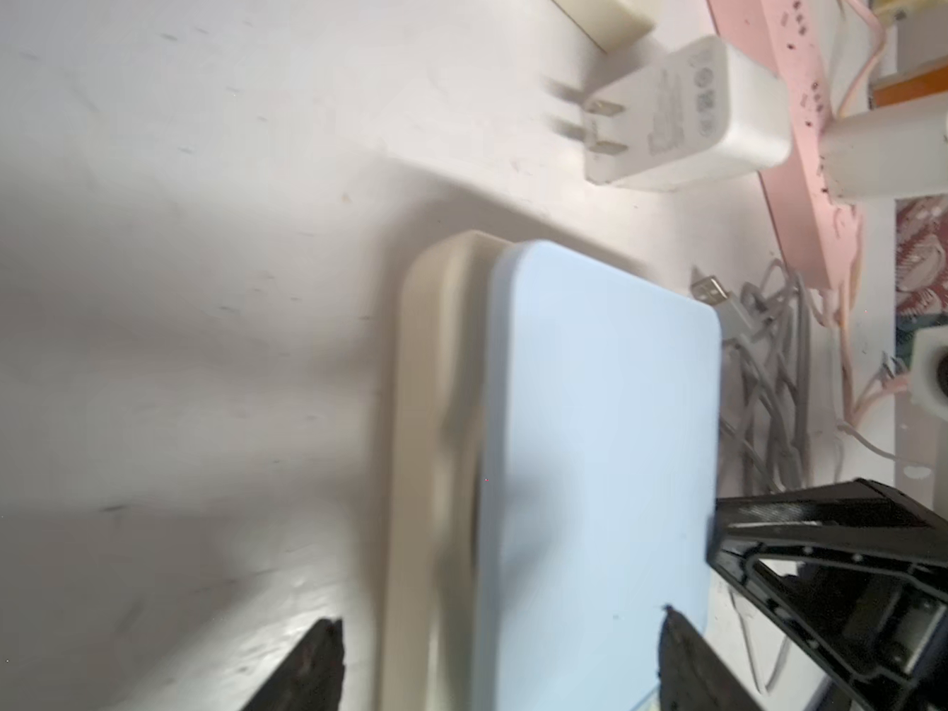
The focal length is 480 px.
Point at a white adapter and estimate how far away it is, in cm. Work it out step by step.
Position in the image: (689, 119)
Opposite edges: (584, 135), (786, 91)
Size in pixels = √((786 - 584)² + (135 - 91)²) = 207 px
Real size ≈ 7.1 cm
Depth = focal length · real size / size in pixels = 480 · 7.1 / 207 = 16.5 cm
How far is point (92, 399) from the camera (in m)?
0.09
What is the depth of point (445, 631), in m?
0.10
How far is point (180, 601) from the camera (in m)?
0.10
